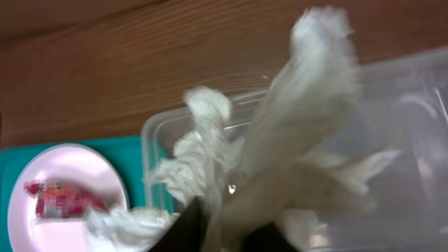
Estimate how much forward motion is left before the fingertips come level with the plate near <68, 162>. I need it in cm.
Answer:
20.3 centimetres
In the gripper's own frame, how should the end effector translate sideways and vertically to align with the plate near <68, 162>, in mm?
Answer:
Left 225 millimetres, down 114 millimetres
